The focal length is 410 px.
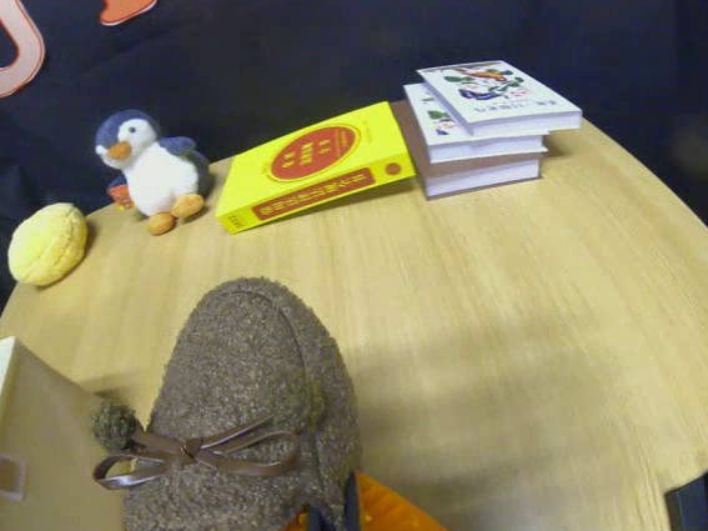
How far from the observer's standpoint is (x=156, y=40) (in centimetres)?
60.8

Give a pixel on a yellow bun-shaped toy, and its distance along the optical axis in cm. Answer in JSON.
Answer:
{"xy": [48, 244], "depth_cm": 57.3}

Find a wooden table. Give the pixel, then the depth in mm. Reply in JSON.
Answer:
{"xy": [582, 346], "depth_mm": 324}

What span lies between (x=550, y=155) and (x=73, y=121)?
3.162ft

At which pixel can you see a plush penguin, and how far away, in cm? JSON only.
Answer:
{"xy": [151, 169], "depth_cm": 57.8}

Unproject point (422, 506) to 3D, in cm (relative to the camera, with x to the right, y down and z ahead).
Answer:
(5.6, 20.7, 25.7)

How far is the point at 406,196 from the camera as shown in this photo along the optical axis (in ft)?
1.726

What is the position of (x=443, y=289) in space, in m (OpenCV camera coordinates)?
(0.092, 0.026, 0.410)

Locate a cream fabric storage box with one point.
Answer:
[0,471]

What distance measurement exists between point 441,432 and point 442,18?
2.467 feet

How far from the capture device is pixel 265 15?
1.962ft

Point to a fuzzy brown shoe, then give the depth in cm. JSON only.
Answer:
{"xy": [251, 396], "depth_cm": 12.7}

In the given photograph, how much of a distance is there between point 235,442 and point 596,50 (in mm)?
958

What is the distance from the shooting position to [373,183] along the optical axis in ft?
1.666

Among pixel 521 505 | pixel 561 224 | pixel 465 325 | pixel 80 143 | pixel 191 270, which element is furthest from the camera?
pixel 80 143

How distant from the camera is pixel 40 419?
242 millimetres

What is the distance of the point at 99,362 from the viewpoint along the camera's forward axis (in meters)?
0.447

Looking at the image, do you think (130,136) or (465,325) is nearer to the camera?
(465,325)

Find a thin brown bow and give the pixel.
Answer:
(195, 455)

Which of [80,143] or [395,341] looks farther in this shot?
[80,143]

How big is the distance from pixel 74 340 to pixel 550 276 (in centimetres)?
63.0

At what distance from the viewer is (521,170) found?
488mm

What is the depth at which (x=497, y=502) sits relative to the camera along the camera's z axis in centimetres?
24.5
